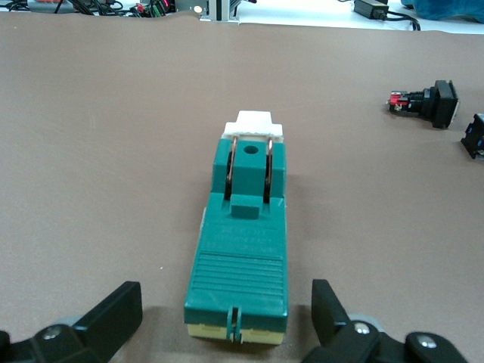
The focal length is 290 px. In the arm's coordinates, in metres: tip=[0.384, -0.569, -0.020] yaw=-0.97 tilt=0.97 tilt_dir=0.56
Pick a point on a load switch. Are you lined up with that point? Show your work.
Load switch: at (240, 249)
Going straight down, the gripper lands at: (225, 295)
Gap right in the image ≈ 0.007 m
Gap up in the image ≈ 0.000 m
Image right, in the arm's axes = (cos(yaw), sin(yaw)) = (cos(-0.97), sin(-0.97)) = (0.565, -0.825)
Image up, in the arm's axes = (-sin(yaw), cos(yaw)) = (0.825, 0.565)
Move = gap right × image right + gap up × image up = 0.007 × (0.565, -0.825) + 0.000 × (0.825, 0.565) = (0.004, -0.006) m
Goal = tip + move = (0.384, -0.569) + (0.004, -0.006) = (0.388, -0.575) m
Length of the move = √(0.004² + (-0.006)²) = 0.007 m
Lined up (within 0.02 m)? 0.007 < 0.02, so yes
